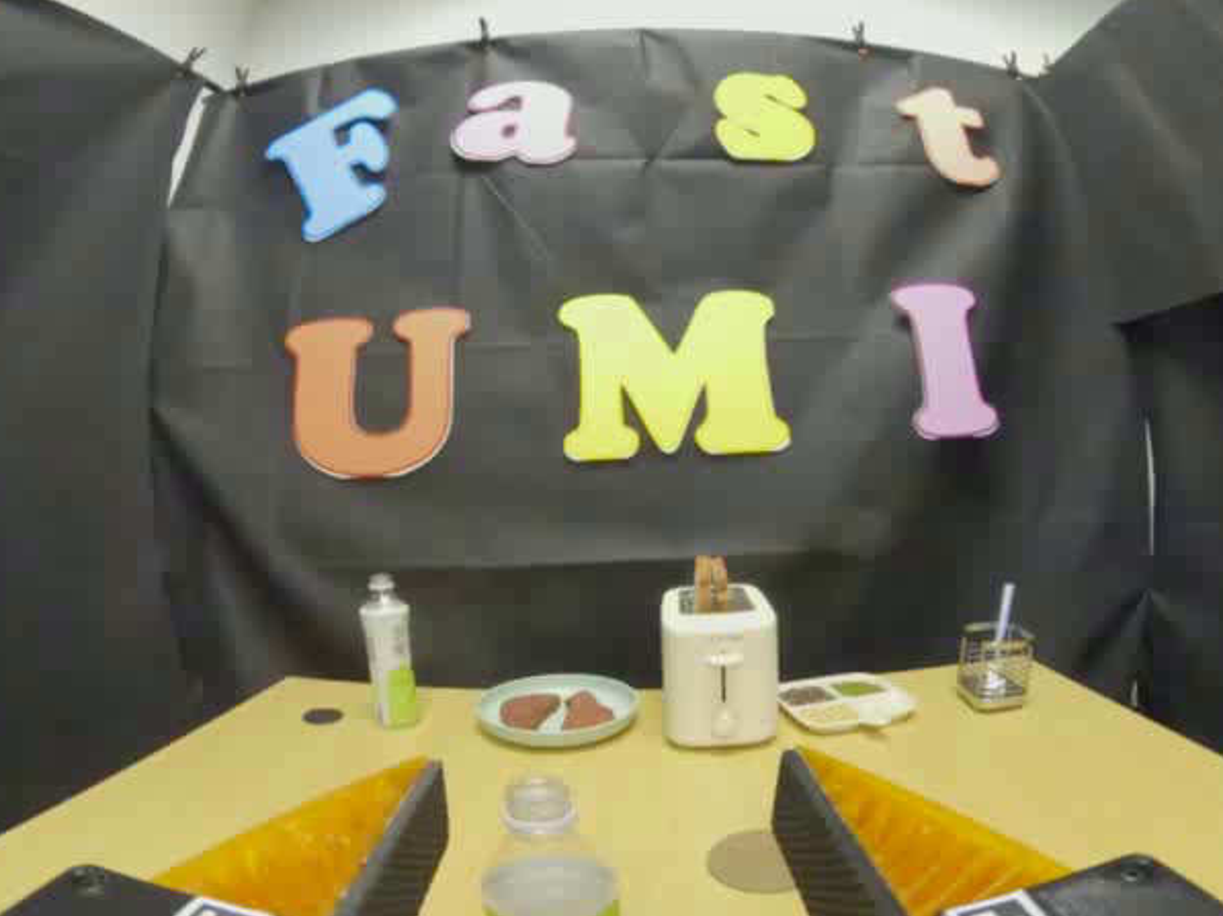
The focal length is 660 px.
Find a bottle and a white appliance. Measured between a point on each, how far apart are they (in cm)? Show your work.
Bottle: at (556, 906), depth: about 20.5 cm
White appliance: at (720, 646), depth: about 64.5 cm
Difference in the image plane: about 12.8 cm
Depth difference = 64.5 - 20.5 = 44.0 cm
Total distance = sqrt(difference in the image plane^2 + depth difference^2) = sqrt(12.8^2 + 44.0^2) = 45.8 cm
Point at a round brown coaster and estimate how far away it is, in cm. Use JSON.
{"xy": [746, 861], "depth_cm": 41.6}
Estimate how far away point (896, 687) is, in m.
0.784
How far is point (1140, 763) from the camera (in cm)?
42.0
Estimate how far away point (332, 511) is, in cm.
95.4
